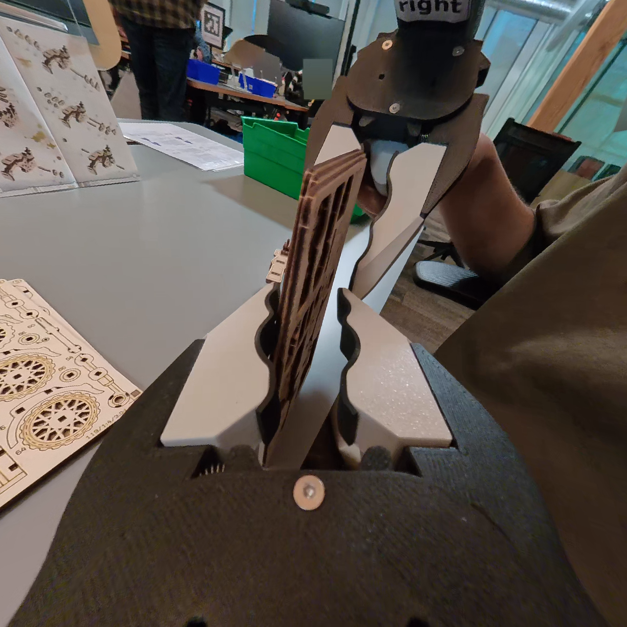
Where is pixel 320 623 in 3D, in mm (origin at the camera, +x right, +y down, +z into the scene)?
(1, 43, 37)

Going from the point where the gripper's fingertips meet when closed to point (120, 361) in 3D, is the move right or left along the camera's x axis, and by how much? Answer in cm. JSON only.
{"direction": "left", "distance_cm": 14.0}

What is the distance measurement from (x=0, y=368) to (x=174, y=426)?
18.8 cm

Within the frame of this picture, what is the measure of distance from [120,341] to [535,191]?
232.8 cm

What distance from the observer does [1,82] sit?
28.3 centimetres

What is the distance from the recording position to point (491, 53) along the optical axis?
476.1 cm

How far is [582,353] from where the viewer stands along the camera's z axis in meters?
0.18

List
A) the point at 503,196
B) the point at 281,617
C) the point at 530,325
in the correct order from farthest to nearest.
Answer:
1. the point at 503,196
2. the point at 530,325
3. the point at 281,617

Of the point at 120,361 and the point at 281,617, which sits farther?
the point at 120,361

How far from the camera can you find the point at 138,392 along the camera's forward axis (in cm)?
17.5

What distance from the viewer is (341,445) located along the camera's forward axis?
0.19 meters

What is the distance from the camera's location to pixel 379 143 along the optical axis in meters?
0.17

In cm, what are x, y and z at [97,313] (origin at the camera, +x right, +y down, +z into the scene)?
(-17.6, 0.0, 21.5)

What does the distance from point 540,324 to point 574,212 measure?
0.14 m

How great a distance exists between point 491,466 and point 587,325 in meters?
0.20

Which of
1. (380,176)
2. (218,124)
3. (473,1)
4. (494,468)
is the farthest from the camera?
(218,124)

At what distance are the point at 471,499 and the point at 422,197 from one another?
13.8cm

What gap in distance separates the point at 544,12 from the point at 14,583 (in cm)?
698.9

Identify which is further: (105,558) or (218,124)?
(218,124)

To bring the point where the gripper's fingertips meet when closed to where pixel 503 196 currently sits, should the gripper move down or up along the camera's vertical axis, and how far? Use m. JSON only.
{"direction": "up", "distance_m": 0.103}

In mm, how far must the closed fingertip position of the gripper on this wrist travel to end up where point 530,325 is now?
201

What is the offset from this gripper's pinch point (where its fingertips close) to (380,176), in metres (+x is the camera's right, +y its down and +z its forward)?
(0.047, -0.081, 0.031)

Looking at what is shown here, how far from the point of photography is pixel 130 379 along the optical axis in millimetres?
183

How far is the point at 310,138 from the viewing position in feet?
0.54

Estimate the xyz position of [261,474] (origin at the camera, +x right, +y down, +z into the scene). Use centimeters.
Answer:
(-1.1, 3.2, 5.3)

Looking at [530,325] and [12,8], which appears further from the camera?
[12,8]

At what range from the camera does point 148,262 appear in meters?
0.28
